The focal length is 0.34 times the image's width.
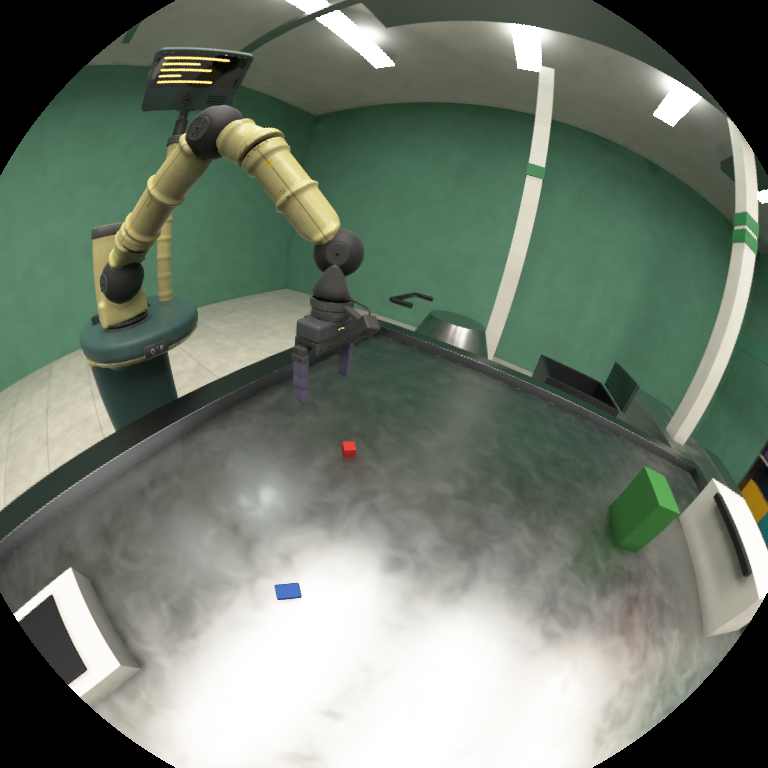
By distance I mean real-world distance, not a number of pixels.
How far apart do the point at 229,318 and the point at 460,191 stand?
3.94m

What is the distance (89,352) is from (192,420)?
307 mm

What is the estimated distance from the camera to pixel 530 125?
6.804ft

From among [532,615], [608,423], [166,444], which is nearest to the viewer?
[532,615]

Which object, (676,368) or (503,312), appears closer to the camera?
(503,312)

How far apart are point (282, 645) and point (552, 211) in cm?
442.2

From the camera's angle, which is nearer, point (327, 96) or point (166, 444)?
point (166, 444)

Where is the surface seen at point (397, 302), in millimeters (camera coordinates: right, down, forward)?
(70, -422, 1318)

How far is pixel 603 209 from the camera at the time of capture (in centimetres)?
217.9

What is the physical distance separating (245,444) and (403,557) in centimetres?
36.4

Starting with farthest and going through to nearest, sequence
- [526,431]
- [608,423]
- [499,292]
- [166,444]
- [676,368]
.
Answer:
[676,368] → [499,292] → [608,423] → [526,431] → [166,444]

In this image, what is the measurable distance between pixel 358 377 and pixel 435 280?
359.4 cm

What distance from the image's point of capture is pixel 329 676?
0.17m

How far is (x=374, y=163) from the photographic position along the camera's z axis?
11.217 ft

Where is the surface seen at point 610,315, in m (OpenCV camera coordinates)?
(3.292, -0.996, 2.736)

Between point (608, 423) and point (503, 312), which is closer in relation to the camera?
point (608, 423)

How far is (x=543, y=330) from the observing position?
3.36m

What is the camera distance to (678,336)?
2147mm

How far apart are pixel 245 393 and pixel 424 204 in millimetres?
4127

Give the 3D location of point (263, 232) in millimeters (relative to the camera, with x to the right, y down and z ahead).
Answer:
(-2311, -2905, 4105)

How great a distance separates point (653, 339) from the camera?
7.996 ft

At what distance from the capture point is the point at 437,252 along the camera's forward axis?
12.045ft

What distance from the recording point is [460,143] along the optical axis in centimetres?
270.8
